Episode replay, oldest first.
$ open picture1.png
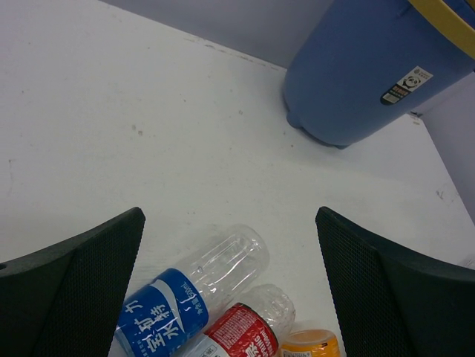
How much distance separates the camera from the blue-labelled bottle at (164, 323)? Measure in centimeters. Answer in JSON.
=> {"result_cm": 23.8}
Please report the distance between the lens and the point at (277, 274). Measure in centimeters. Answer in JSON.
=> {"result_cm": 37.9}
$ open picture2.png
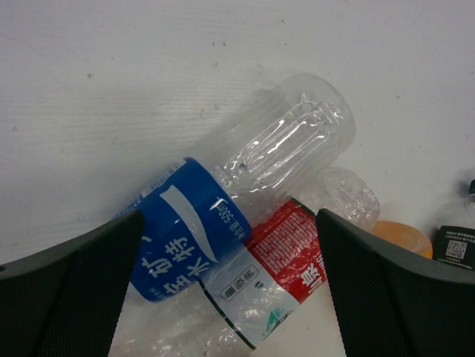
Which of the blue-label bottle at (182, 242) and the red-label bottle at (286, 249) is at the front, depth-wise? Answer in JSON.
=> {"result": "blue-label bottle"}
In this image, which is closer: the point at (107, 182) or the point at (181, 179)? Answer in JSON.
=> {"result": "point at (181, 179)"}
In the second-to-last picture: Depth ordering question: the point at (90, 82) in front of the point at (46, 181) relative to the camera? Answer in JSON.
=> {"result": false}
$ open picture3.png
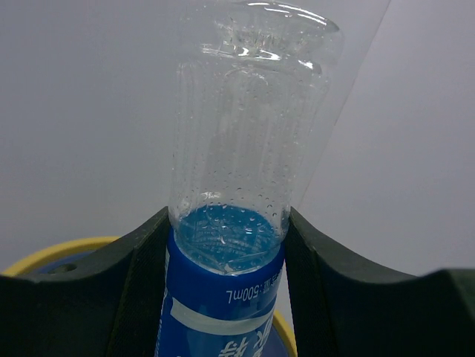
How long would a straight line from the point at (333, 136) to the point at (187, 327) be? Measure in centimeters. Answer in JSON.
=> {"result_cm": 63.1}
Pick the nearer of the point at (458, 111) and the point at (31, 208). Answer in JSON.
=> {"result": "point at (31, 208)"}
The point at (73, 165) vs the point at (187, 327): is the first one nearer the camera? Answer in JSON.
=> {"result": false}
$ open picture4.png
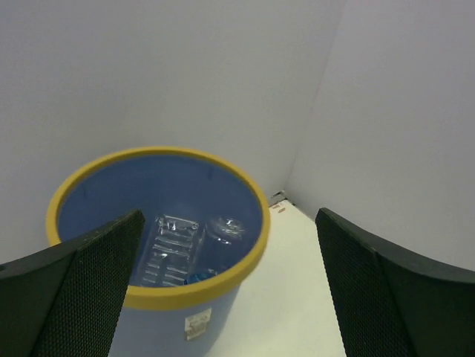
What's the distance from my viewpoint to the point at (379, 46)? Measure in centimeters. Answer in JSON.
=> {"result_cm": 59.5}
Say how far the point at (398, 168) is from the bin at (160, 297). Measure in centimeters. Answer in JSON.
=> {"result_cm": 57.6}
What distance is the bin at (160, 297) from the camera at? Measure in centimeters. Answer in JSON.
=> {"result_cm": 25.8}
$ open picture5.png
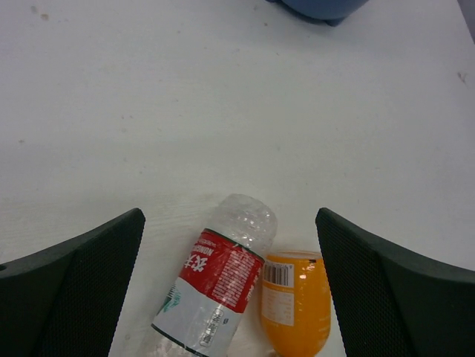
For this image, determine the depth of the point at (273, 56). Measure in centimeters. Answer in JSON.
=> {"result_cm": 38.3}
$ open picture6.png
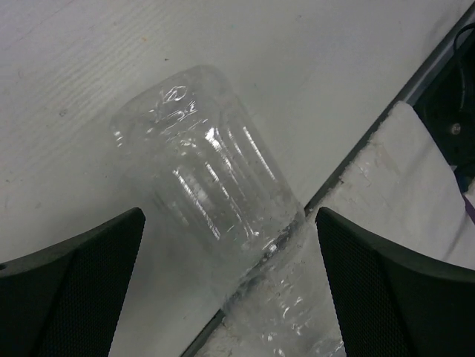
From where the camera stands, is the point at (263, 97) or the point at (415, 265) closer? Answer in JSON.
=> {"result": "point at (415, 265)"}
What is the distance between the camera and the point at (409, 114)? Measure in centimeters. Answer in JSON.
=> {"result_cm": 22.4}
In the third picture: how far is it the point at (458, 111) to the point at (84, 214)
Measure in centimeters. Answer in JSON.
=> {"result_cm": 63.6}
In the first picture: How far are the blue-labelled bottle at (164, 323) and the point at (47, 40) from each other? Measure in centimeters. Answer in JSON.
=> {"result_cm": 38.8}
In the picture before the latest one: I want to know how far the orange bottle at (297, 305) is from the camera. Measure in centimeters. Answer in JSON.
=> {"result_cm": 24.6}
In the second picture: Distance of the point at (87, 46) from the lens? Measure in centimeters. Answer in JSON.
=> {"result_cm": 18.1}
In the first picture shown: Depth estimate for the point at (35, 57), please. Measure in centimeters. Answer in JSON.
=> {"result_cm": 36.1}
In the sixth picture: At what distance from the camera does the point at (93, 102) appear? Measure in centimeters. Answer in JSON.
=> {"result_cm": 14.8}
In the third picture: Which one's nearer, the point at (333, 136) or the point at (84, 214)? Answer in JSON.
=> {"result": "point at (84, 214)"}
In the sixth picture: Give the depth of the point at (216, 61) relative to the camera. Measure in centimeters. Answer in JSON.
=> {"result_cm": 16.9}
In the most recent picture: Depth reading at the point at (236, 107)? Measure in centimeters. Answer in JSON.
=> {"result_cm": 17.6}
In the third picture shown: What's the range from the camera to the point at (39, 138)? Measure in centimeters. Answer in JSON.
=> {"result_cm": 26.0}
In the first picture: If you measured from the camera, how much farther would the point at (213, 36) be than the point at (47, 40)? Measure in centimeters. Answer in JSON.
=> {"result_cm": 18.3}
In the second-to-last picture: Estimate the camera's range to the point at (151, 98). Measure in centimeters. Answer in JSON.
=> {"result_cm": 30.1}
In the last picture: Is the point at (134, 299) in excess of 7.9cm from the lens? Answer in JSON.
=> {"result": true}
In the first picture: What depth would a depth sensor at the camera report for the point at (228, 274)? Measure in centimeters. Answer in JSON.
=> {"result_cm": 29.8}
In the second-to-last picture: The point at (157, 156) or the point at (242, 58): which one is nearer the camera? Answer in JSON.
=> {"result": "point at (157, 156)"}
